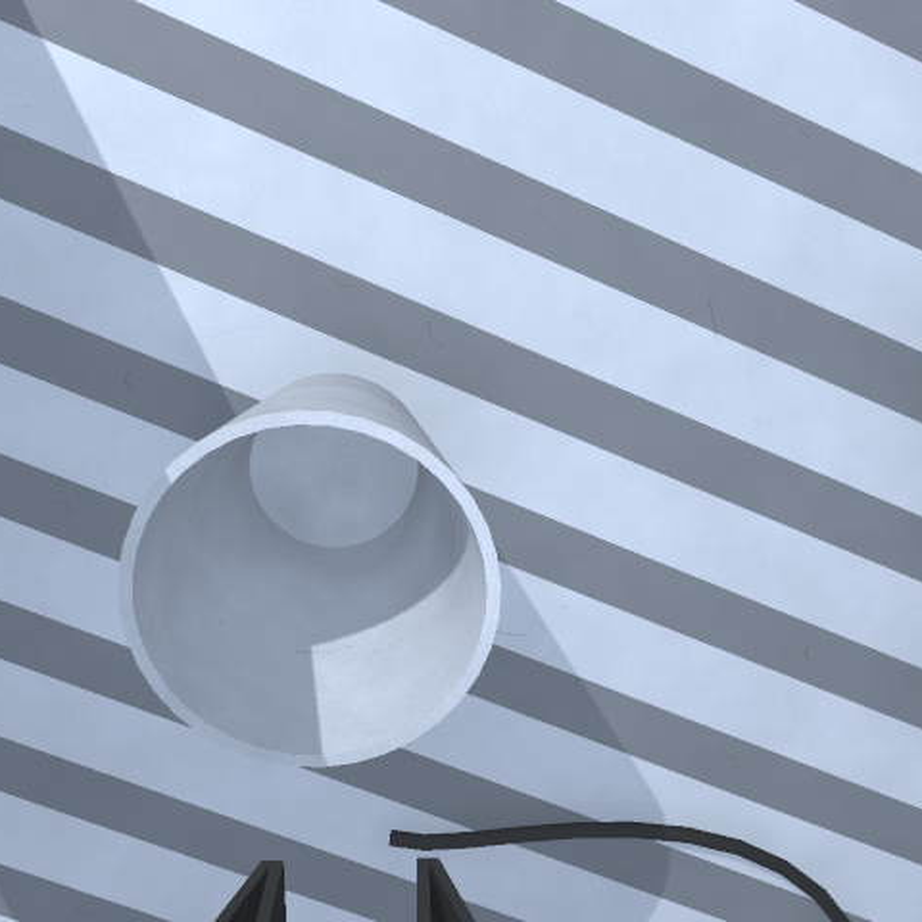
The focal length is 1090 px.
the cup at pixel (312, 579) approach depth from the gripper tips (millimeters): 161
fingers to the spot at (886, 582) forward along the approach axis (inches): 7
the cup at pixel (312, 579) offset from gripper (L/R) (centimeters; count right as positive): -2
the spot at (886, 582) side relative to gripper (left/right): right
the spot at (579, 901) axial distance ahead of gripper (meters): 0.19
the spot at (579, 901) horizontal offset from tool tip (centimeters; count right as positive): +7
